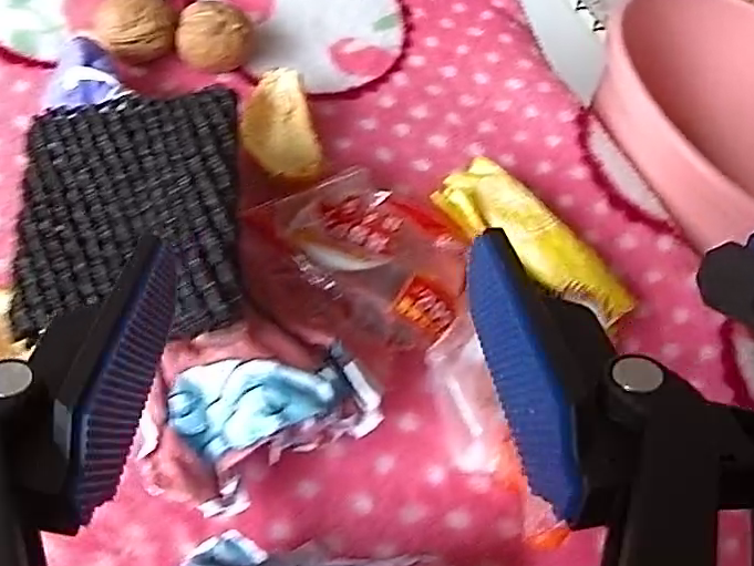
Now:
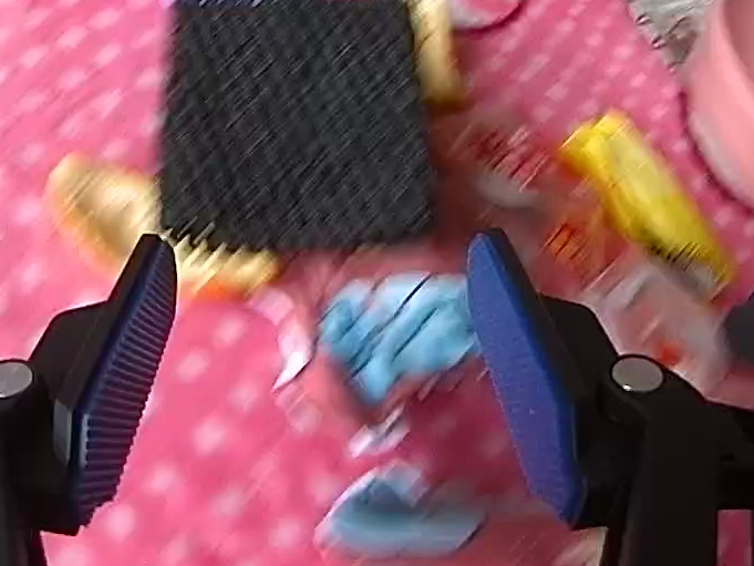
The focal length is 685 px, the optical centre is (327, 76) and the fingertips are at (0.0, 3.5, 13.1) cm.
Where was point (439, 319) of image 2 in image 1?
[255, 396]
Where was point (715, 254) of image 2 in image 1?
[602, 287]
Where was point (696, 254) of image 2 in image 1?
[580, 290]
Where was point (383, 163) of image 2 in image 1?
[201, 253]
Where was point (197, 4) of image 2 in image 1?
[47, 127]
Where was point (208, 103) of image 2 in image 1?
[59, 214]
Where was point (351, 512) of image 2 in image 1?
out of view
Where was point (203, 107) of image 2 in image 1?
[54, 219]
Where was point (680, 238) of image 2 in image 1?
[560, 276]
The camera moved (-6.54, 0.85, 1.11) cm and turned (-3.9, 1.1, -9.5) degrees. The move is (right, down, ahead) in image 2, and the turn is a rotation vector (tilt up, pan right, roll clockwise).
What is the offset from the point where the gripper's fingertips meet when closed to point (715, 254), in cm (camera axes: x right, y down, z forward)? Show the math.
Same point in image 1: (602, 287)
Lens distortion: too large to triangulate
Depth ≈ 23.2 cm
Right of the camera ≈ 15.3 cm
Down from the camera ≈ 7.0 cm
From the fingertips = (right, down, depth) − fingertips = (15.3, 7.0, 23.2) − (0.0, 3.5, 13.1) = (15.3, 3.5, 10.1) cm
Between the fingers? no
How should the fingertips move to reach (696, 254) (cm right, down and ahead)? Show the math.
Same point in image 1: (580, 290)
Lens distortion: too large to triangulate
Depth ≈ 23.1 cm
Right of the camera ≈ 14.3 cm
Down from the camera ≈ 6.9 cm
From the fingertips = (right, down, depth) − fingertips = (14.3, 6.9, 23.1) − (0.0, 3.5, 13.1) = (14.3, 3.4, 10.0) cm
Between the fingers? no
